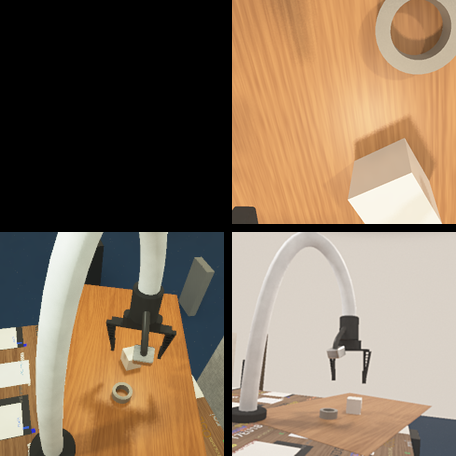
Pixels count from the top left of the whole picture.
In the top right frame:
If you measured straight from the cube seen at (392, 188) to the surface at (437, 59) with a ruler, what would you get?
77 mm.
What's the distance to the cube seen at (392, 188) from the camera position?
140 mm.
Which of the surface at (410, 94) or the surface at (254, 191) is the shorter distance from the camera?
The surface at (410, 94).
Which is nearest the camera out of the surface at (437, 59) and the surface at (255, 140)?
The surface at (437, 59).
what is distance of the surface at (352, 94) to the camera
167 mm.
